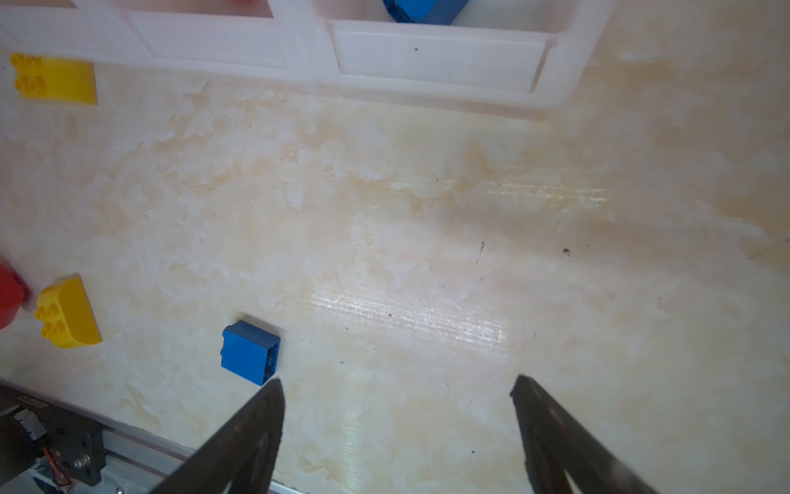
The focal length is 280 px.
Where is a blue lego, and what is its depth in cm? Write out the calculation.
Pixel: (251, 347)
Opposite edges: (223, 340), (276, 364)
Span in pixels = √((276 − 223)² + (364 − 340)²) = 58 px
Physical span ≈ 4.3 cm
Distance from the camera = focal length × physical span ÷ span in pixels = 280 × 4.3 ÷ 58 = 20.8 cm
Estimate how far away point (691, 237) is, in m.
0.14
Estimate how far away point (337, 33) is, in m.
0.12
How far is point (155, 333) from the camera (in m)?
0.25
